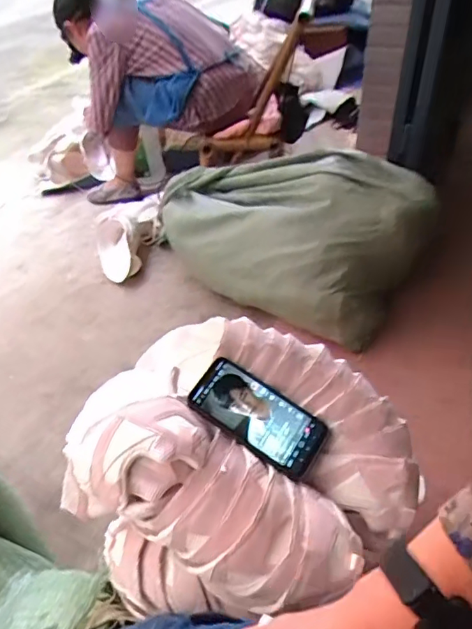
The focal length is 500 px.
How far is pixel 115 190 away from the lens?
2.07 metres

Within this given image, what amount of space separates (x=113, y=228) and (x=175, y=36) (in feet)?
2.21

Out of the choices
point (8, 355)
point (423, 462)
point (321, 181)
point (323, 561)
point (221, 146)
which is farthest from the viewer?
point (221, 146)

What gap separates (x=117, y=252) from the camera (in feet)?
5.49

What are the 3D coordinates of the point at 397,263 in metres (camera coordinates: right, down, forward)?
(0.409, -0.130, 1.262)

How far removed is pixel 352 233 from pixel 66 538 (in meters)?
0.89

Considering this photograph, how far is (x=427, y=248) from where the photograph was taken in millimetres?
1294

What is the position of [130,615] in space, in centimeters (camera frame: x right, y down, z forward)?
(-15.8, 44.9, 74.3)

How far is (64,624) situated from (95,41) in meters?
1.71

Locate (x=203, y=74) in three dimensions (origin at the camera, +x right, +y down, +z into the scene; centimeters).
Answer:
(-11.0, -80.4, 166.6)

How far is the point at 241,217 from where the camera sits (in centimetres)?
132.0

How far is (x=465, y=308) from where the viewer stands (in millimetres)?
1462

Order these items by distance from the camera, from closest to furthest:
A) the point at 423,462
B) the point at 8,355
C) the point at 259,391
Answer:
the point at 259,391 < the point at 423,462 < the point at 8,355

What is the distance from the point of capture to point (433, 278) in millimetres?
1397

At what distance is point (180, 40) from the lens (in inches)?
65.68

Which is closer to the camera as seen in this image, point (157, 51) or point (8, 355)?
point (8, 355)

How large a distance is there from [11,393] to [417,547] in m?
1.15

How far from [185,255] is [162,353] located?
0.78 meters

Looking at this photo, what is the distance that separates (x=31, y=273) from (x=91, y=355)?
1.709 ft

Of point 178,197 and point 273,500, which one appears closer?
point 273,500

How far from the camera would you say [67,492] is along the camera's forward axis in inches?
24.35

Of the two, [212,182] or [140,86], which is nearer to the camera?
[212,182]

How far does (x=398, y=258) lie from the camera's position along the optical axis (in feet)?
4.12
